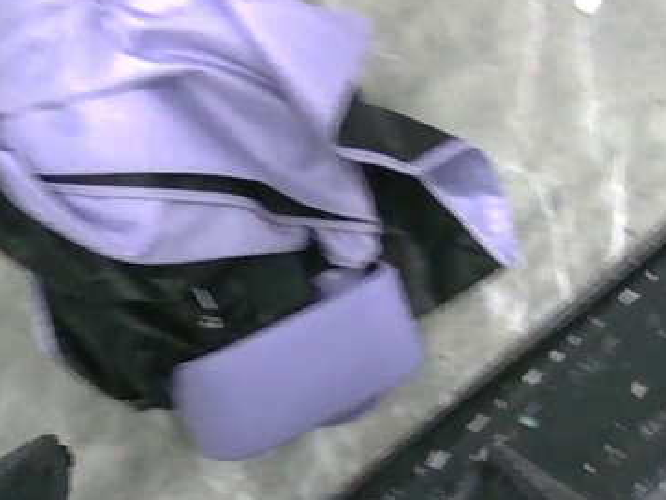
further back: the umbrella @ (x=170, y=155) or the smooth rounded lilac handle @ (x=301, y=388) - the smooth rounded lilac handle
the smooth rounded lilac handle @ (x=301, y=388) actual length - 0.051 metres
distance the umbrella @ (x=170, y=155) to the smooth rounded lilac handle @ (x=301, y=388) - 0.052 metres
